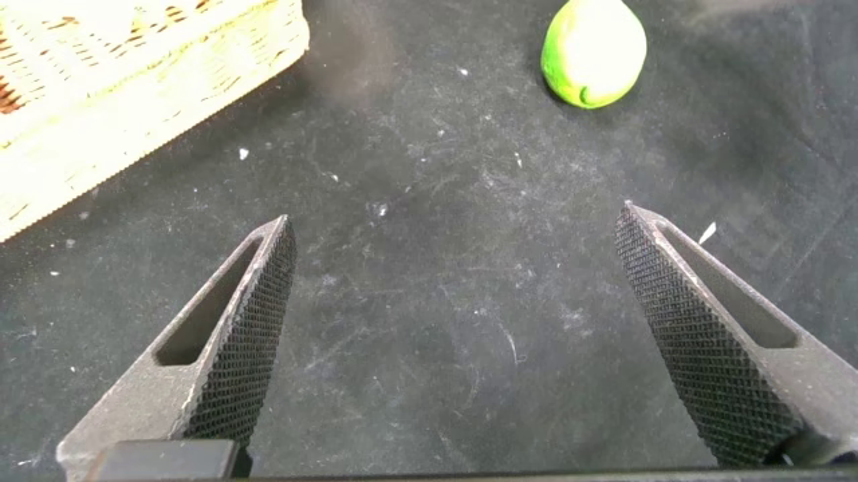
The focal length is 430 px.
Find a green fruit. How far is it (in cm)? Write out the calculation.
Pixel: (594, 51)
Opposite edges: (542, 54), (645, 54)
Size in the image = 645 - 542 = 103 px
Physical size ~ 6.4 cm
Depth = focal length * physical size / size in the image = 430 * 6.4 / 103 = 26.7 cm
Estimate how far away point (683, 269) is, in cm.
9.2
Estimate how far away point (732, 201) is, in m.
0.321
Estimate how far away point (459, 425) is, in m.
0.243
